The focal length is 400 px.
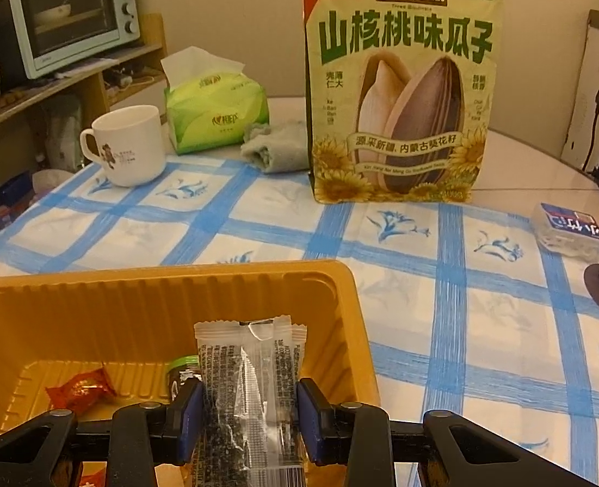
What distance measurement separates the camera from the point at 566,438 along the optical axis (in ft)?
0.703

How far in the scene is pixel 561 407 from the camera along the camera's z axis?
0.234 m

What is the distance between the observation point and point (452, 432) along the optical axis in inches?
3.10

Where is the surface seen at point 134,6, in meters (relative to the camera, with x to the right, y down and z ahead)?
(-0.484, -0.767, 1.051)

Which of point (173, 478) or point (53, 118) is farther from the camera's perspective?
point (53, 118)

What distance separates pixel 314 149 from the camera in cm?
39.6

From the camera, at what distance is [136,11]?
1065 mm

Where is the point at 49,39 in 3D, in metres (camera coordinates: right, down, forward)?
(-0.633, -0.567, 0.833)

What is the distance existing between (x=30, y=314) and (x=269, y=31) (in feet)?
3.460

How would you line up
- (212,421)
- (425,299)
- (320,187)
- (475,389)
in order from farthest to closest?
1. (320,187)
2. (425,299)
3. (475,389)
4. (212,421)

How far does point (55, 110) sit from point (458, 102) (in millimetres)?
1121

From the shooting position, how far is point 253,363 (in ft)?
0.439

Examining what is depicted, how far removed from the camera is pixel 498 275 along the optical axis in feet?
1.134

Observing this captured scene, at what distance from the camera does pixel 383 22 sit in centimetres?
31.7

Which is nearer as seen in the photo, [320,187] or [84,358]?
[84,358]

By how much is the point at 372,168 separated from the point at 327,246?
99 mm

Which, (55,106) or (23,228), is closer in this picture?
(23,228)

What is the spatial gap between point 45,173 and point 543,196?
111.2 centimetres

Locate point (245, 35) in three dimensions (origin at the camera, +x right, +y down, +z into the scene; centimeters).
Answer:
(-14.2, -61.9, 108.7)

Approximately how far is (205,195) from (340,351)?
29.0 cm

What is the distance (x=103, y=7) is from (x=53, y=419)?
1.288m

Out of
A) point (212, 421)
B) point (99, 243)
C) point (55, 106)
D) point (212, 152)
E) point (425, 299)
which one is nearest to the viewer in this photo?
point (212, 421)

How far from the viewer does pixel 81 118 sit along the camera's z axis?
3.340ft
